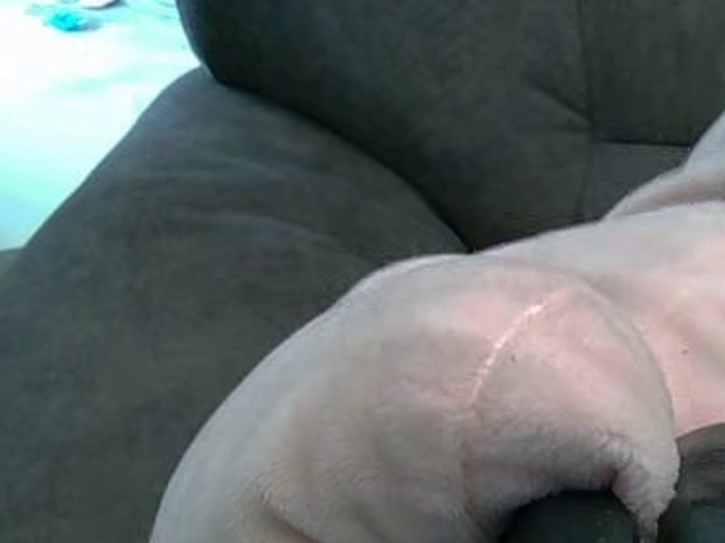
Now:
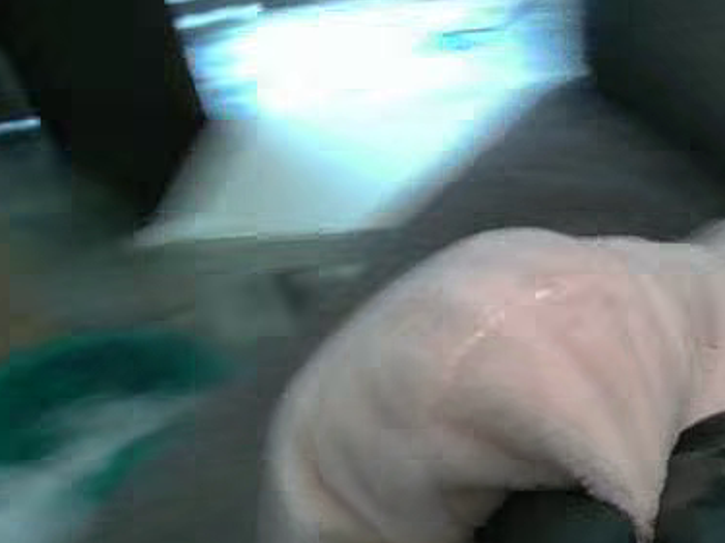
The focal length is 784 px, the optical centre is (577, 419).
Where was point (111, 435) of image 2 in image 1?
out of view
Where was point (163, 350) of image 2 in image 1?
out of view
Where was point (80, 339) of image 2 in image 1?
out of view
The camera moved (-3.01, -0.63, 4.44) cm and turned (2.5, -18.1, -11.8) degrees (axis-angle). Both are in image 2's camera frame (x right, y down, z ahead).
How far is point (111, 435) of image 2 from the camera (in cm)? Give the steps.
Match in image 1: out of view, so can't triangulate
Depth by eye ~ 87.2 cm
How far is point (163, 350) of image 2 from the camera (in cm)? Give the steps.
Match in image 1: out of view, so can't triangulate
Depth by eye ~ 89.7 cm
